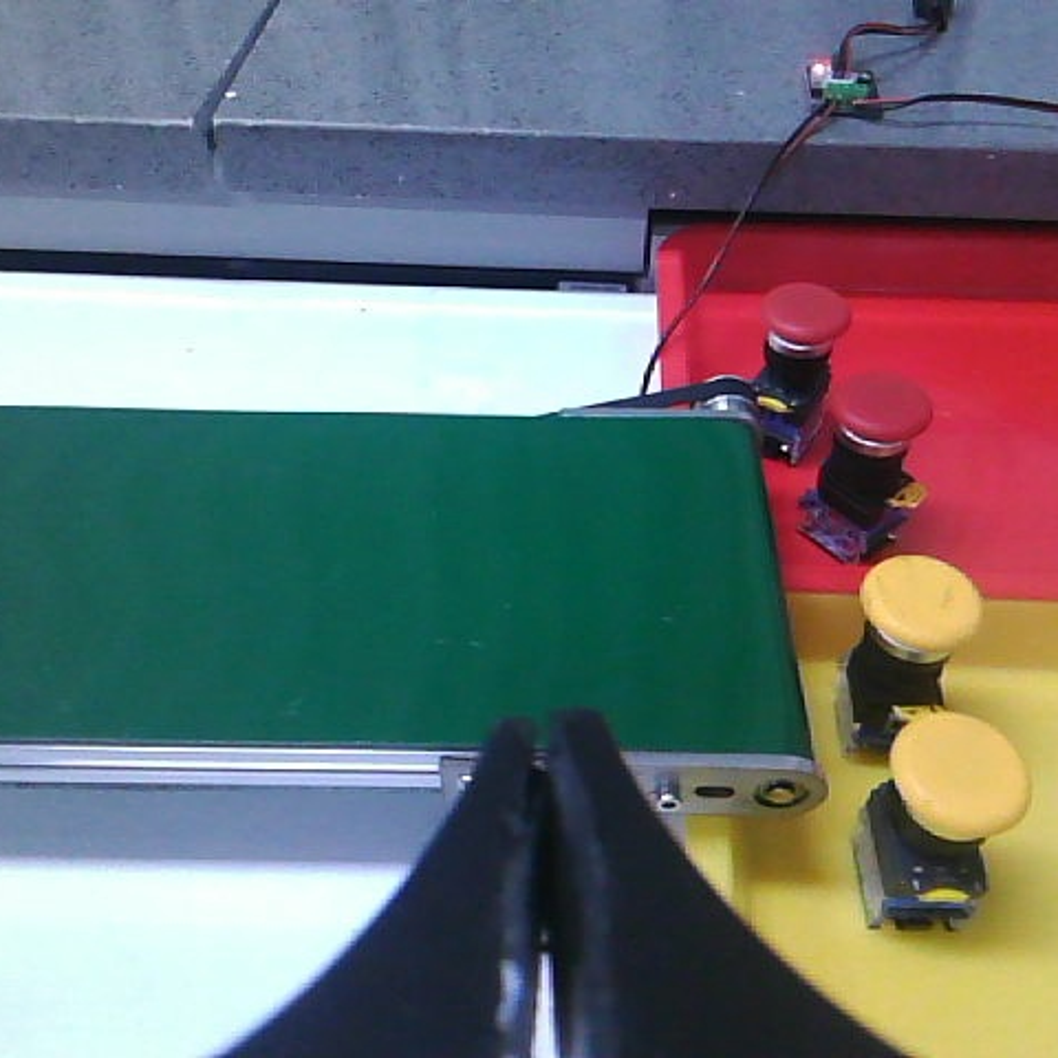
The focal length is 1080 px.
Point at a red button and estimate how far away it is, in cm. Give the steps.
Pixel: (805, 314)
Opposite edges: (763, 314), (849, 314)
Span in pixels = 849 - 763 = 86 px
True span ≈ 3.5 cm
Distance from the camera = focal length · true span / span in pixels = 1080 · 3.5 / 86 = 44.0 cm
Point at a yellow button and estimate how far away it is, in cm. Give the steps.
Pixel: (957, 772)
Opposite edges: (940, 713), (981, 838)
Span in pixels = √((981 - 940)² + (838 - 713)²) = 132 px
True span ≈ 3.6 cm
Distance from the camera = focal length · true span / span in pixels = 1080 · 3.6 / 132 = 29.5 cm
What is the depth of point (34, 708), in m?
0.33
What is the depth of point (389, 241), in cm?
59.3
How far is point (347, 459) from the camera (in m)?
0.40
